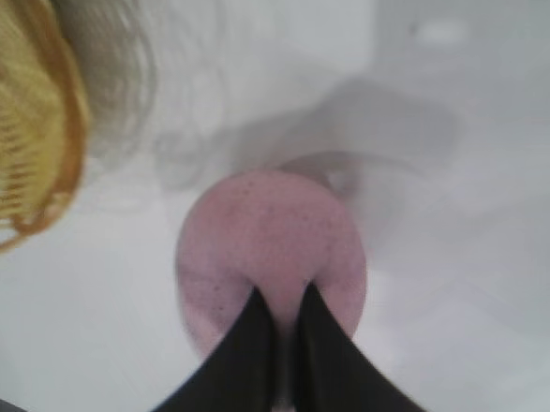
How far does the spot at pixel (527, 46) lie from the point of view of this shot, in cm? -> It's about 13.2 centimetres away.
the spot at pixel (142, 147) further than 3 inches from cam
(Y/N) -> Y.
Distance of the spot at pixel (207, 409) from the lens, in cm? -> Approximately 7.0 centimetres.
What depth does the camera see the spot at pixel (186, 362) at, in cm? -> 23.2 centimetres or so.
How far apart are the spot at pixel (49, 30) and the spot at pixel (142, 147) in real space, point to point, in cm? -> About 5.0 centimetres apart.
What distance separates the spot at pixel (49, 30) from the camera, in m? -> Somewhere near 0.148 metres.
